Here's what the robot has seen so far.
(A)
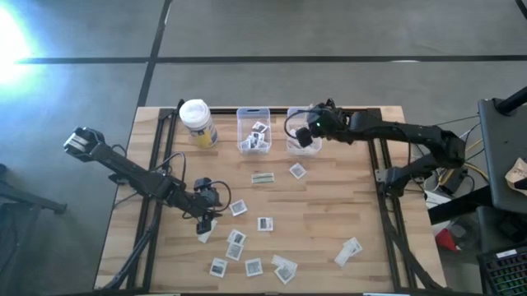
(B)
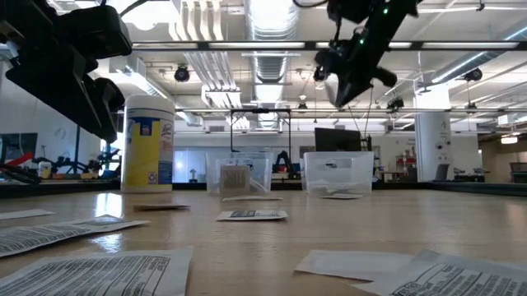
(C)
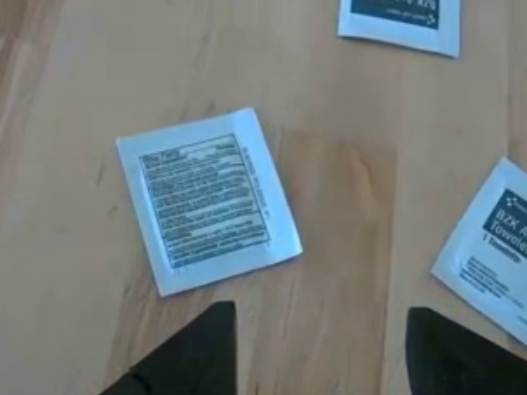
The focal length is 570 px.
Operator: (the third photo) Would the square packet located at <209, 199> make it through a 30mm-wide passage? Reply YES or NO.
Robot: NO
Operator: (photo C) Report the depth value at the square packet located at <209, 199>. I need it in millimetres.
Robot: 191mm
